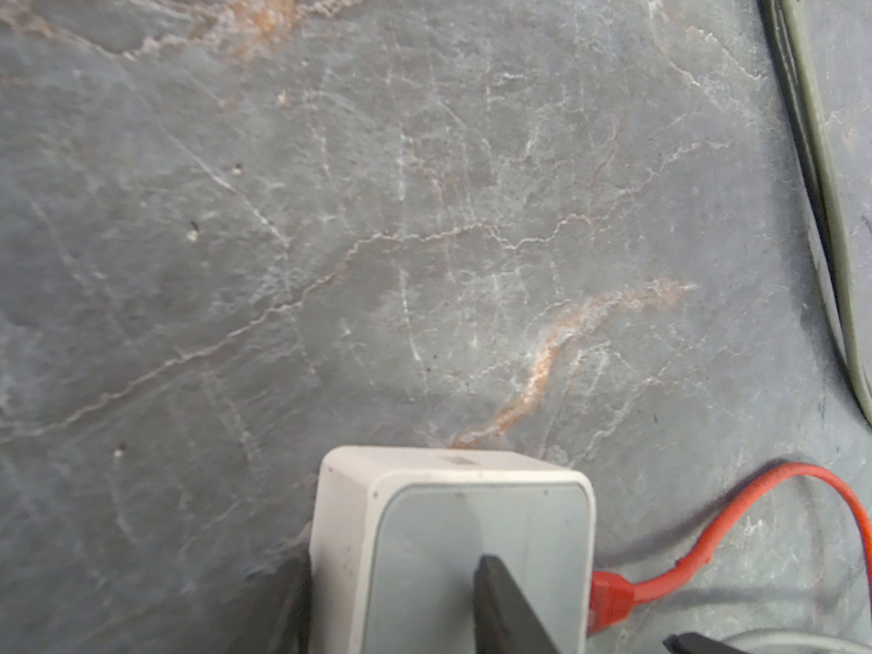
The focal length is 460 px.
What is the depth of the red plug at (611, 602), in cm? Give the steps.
Actual size ≈ 1.5 cm
Edges: (609, 626), (614, 573)
Size in the image = √((614 - 609)² + (626 - 573)²) = 53 px
Depth = focal length · actual size / size in the image = 460 · 1.5 / 53 = 13.0 cm
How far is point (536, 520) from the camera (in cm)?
10.6
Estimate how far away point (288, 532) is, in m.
0.099
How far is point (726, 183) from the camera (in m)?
0.204
